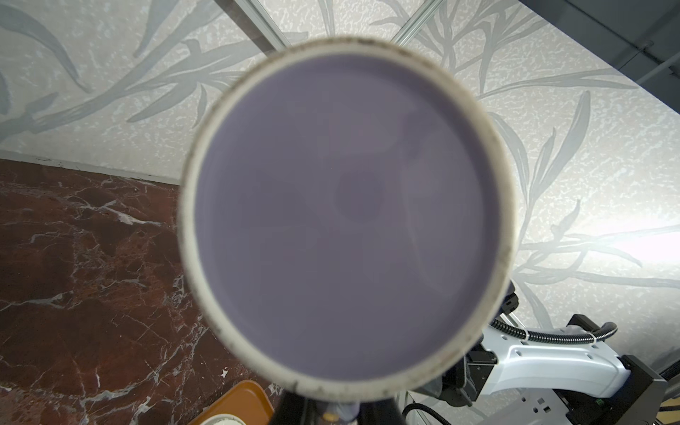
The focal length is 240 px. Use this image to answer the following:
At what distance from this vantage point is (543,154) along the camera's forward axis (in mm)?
636

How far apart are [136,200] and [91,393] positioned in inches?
12.04

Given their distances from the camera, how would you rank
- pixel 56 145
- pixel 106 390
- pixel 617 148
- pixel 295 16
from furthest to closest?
pixel 617 148
pixel 295 16
pixel 56 145
pixel 106 390

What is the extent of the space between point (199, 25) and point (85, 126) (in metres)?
0.251

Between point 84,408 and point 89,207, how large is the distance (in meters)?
0.271

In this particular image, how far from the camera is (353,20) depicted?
0.606 m

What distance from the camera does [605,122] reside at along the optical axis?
1.932ft

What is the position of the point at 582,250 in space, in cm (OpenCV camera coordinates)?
(61.5, 9.2, 60.2)

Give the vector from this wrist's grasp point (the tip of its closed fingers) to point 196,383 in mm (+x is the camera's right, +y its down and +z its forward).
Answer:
(-196, 171, 235)

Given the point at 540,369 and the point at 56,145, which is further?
the point at 56,145

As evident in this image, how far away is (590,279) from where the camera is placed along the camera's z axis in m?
0.595

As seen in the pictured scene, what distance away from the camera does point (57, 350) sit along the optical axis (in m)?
0.254

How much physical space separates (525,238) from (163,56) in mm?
896

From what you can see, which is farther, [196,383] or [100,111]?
[100,111]

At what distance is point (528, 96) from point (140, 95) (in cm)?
90.5

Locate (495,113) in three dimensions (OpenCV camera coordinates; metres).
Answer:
(0.445, -0.262, 0.678)

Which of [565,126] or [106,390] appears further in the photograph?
[565,126]

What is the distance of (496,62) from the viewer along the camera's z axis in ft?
2.230

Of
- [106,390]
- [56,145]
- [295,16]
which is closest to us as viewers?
[106,390]

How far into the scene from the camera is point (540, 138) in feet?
2.094

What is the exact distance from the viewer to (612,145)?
1.914 feet

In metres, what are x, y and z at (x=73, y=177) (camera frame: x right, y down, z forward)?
(-0.431, -0.052, 0.386)

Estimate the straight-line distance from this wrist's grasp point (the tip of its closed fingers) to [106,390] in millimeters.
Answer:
332

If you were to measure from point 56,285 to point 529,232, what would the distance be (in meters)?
0.926

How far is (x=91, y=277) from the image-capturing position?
31.8 cm

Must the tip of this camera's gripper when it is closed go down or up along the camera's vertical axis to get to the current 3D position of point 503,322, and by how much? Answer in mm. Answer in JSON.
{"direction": "down", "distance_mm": 77}

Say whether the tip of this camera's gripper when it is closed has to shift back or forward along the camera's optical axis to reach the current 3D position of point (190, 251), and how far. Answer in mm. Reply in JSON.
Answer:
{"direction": "back", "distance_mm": 42}
